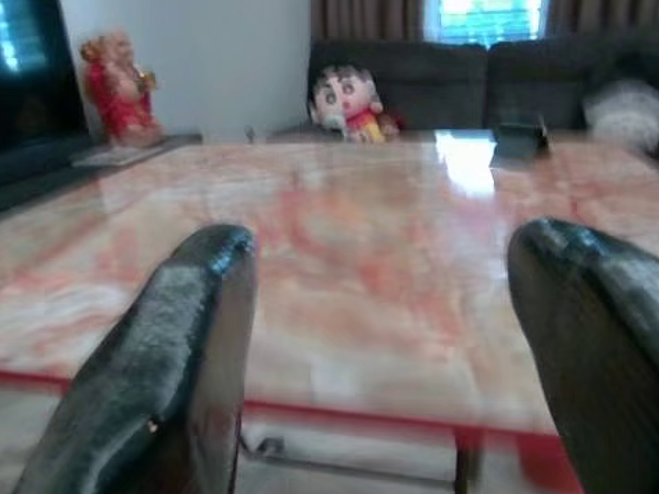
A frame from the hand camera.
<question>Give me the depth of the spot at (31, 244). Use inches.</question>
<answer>Estimated at 25.3 in.</answer>
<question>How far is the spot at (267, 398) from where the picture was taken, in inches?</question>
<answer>The depth is 13.3 in.</answer>
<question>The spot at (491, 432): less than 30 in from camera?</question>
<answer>yes</answer>
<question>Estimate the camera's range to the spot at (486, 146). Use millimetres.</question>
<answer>That's 1007 mm.</answer>
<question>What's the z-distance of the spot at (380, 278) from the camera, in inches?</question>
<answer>19.4 in from the camera.</answer>
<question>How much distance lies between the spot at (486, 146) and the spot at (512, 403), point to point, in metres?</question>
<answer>Looks like 0.752 m.</answer>
